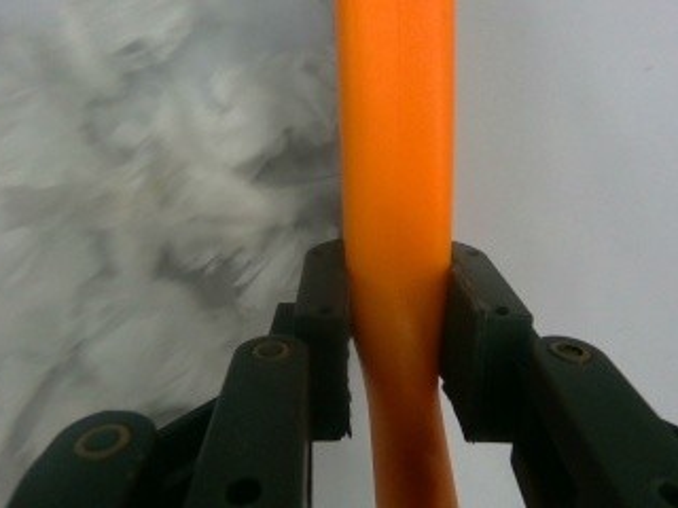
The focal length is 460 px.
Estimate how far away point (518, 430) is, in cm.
7.8
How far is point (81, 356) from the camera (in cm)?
14.5
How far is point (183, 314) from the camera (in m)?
0.151
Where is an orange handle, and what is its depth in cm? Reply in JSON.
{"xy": [397, 32], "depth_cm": 8.0}
